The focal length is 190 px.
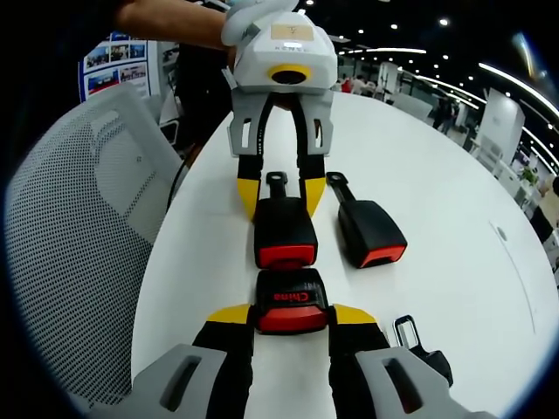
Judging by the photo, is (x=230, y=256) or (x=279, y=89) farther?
(x=230, y=256)

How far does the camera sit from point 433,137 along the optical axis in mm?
613

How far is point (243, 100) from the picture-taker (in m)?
0.15

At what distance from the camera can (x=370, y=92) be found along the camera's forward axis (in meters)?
4.10

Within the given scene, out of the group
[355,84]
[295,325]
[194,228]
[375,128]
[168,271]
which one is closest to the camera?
[295,325]

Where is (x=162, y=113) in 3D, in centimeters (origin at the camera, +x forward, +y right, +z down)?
(123.5, -112.6, -93.7)

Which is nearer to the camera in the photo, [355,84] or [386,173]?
[386,173]

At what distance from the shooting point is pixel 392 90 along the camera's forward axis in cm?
394.7

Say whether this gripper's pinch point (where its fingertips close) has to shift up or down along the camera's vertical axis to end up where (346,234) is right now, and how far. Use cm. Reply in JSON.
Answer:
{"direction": "up", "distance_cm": 4.4}

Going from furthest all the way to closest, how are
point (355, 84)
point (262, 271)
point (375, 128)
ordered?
point (355, 84) → point (375, 128) → point (262, 271)

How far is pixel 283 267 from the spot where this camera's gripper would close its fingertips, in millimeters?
28

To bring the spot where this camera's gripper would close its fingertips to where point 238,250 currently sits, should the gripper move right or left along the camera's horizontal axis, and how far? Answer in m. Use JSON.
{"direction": "left", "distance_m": 0.049}

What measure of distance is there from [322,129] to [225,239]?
0.484 feet

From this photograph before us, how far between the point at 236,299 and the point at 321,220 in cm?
12.4

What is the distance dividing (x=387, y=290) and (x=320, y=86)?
18.8 centimetres

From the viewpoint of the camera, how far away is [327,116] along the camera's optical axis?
0.16 m

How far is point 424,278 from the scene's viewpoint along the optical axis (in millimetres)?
149

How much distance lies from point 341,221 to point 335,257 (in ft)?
0.13

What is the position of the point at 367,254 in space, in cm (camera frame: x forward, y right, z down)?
(14.2, 6.9, 3.2)

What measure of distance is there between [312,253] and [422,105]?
1.57 meters

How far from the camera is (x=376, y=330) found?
6.9 centimetres

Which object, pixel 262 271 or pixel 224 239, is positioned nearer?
pixel 262 271

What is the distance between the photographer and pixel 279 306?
0.10 metres

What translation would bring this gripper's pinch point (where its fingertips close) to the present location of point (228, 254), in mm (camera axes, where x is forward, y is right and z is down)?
(44, -58, -25)

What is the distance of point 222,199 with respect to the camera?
0.741 ft

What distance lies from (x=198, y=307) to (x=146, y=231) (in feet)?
0.70

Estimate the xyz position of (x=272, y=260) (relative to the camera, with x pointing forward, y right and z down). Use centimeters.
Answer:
(14.5, -0.9, 3.6)
